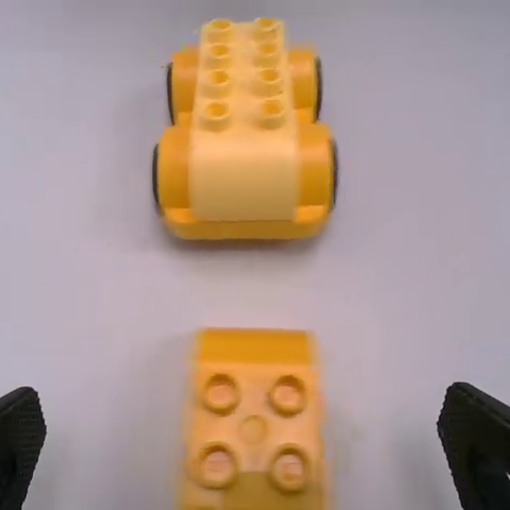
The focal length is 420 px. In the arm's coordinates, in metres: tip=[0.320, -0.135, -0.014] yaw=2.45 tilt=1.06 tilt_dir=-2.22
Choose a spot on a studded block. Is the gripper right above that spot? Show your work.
Studded block: pixel (253, 426)
Spot straight below the gripper: (243, 410)
Offset right in the picture ~ 0.002 m
Offset up in the picture ~ -0.004 m
Picture right, in the arm's axes = (cos(yaw), sin(yaw)) = (cos(2.45), sin(2.45)) = (-0.770, 0.638)
Picture up, in the arm's axes = (-sin(yaw), cos(yaw)) = (-0.638, -0.770)
Move = offset right * picture right + offset up * picture up = 0.002 * (-0.770, 0.638) + (-0.004) * (-0.638, -0.770) = (0.001, 0.004) m
Target = tip + move = (0.320, -0.135) + (0.001, 0.004) = (0.321, -0.131) m
Distance to move = sqrt(0.001**2 + 0.004**2) = 0.004 m
Lined up (within 0.02 m)? 0.004 < 0.02, so yes
